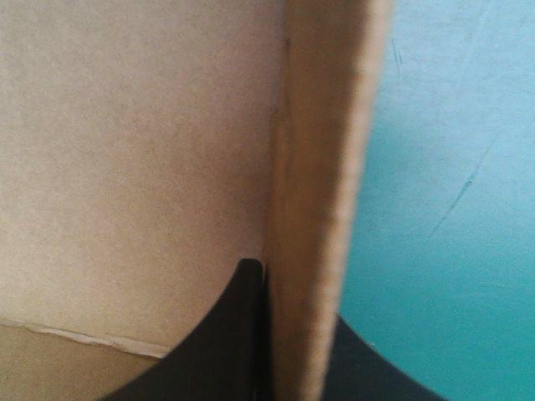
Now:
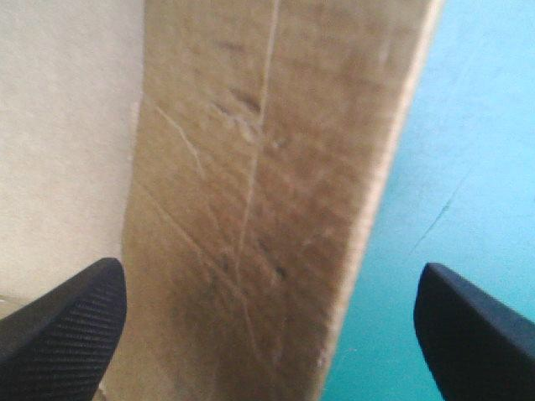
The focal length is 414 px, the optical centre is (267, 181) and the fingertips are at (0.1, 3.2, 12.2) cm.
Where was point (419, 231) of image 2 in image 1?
[439, 210]
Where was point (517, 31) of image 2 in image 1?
out of view
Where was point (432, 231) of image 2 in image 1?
[455, 209]
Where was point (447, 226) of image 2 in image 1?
[472, 203]
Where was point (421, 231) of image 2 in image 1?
[441, 210]
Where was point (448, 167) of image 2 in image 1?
[469, 137]
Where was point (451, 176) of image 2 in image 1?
[473, 147]
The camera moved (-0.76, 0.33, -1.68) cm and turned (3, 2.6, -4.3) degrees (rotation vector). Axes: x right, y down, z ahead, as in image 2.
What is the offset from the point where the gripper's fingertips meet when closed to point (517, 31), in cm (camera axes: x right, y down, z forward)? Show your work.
Same point in image 1: out of view, so can't triangulate
Depth ≈ 15.1 cm
Right of the camera = (x - centre x) * depth / focal length = (517 - 267) * 15.1 / 414 = 9.1 cm
Down from the camera = (y - centre y) * depth / focal length = (31 - 181) * 15.1 / 414 = -5.5 cm
Offset = (right, down, depth) - fingertips = (9.1, -5.5, 15.1) - (0.1, 3.2, 12.2) = (9.0, -8.7, 2.9) cm
Between the fingers? no
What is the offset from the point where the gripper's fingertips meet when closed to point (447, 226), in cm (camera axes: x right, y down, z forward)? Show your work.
Same point in image 1: (472, 203)
Lens distortion: small
With the camera's turn undone = (472, 203) rotated by (-3, -2.6, 4.3) degrees = (447, 239)
Shift in y = 239 - 226 = 13 px
Pixels from centre = 239 - 181 = 58 px
Depth = (focal length * move down - pixels from centre * move ahead) / shift = (414 * 0.33 - 58 * (-1.68)) / 13 = (136.62 - (-97.44)) / 13 = 234.06 / 13 = 18.0 cm
Right of the camera = (x - centre x) * depth / focal length = (447 - 267) * 18.0 / 414 = 7.8 cm
Down from the camera = (y - centre y) * depth / focal length = (226 - 181) * 18.0 / 414 = 2.0 cm
Offset = (right, down, depth) - fingertips = (7.8, 2.0, 18.0) - (0.1, 3.2, 12.2) = (7.7, -1.2, 5.8) cm
Between the fingers? no
